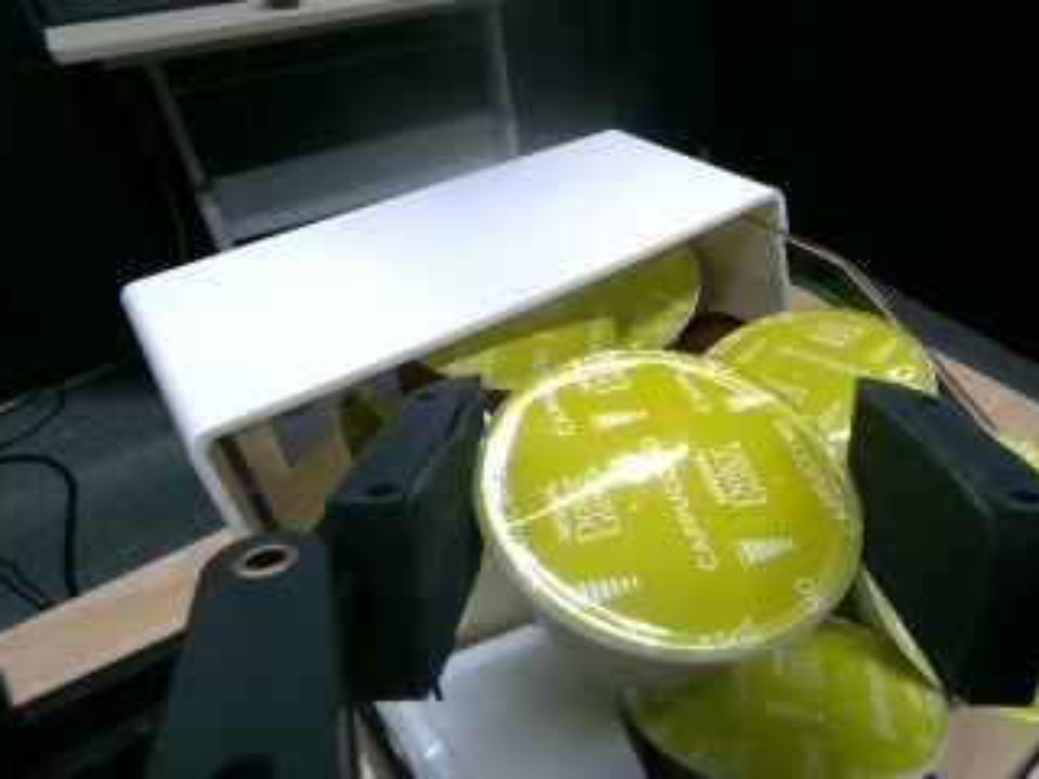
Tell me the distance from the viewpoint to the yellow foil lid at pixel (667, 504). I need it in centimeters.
Approximately 8.7 cm.
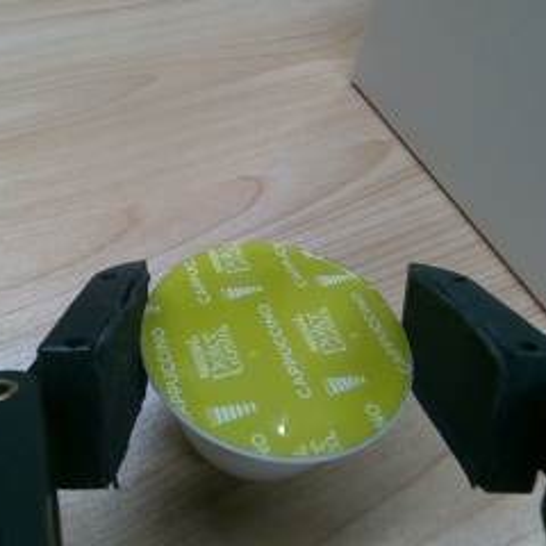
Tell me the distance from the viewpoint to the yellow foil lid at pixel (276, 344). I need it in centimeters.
Approximately 8.7 cm.
